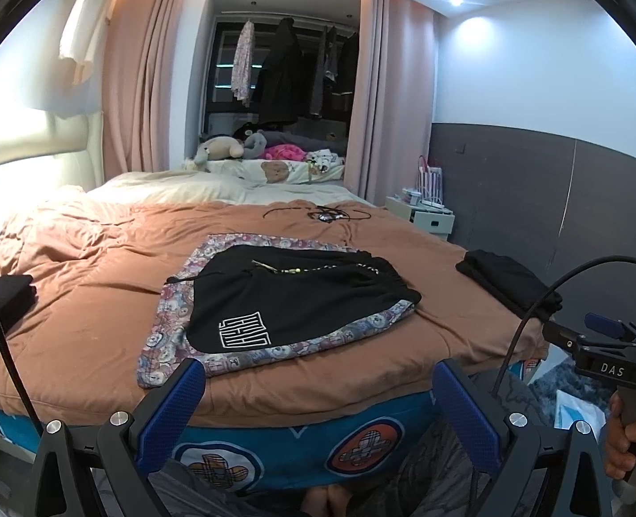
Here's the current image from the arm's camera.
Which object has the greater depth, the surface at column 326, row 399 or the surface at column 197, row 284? surface at column 197, row 284
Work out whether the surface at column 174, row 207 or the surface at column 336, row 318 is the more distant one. surface at column 174, row 207
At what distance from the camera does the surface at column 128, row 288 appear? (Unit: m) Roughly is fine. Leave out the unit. 0.48
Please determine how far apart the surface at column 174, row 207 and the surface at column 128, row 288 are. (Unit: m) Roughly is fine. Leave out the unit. 0.68
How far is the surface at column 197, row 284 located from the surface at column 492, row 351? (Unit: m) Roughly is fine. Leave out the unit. 0.57
